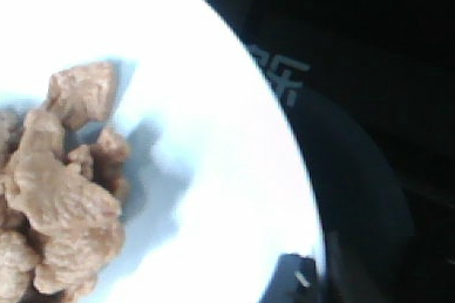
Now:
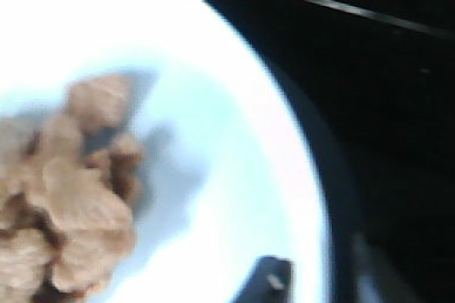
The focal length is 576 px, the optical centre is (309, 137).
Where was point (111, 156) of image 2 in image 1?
moved
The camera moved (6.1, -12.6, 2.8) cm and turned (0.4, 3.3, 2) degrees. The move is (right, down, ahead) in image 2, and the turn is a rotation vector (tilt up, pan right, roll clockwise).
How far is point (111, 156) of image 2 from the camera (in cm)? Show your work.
In image 1: it moved, so can't triangulate
Depth ≈ 15.4 cm
